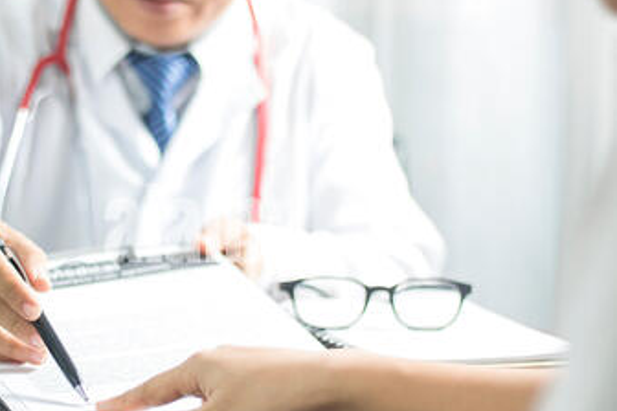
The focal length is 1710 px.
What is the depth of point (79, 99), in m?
1.805
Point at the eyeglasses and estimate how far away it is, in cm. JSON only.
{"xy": [357, 298], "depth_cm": 136.4}
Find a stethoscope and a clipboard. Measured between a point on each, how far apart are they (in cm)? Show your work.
Stethoscope: pixel (65, 66), depth: about 182.5 cm
Clipboard: pixel (129, 336), depth: about 124.9 cm
Offset in the image plane: about 27.7 cm
Depth offset = 182.5 - 124.9 = 57.6 cm
Distance = sqrt(offset in the image plane^2 + depth offset^2) = sqrt(27.7^2 + 57.6^2) = 63.9 cm
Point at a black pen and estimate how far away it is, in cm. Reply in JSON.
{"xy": [46, 329], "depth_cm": 121.1}
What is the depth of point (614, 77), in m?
2.335
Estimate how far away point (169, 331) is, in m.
1.255
